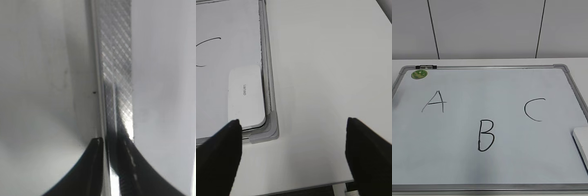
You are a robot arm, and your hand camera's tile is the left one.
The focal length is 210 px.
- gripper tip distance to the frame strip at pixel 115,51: 60 millimeters
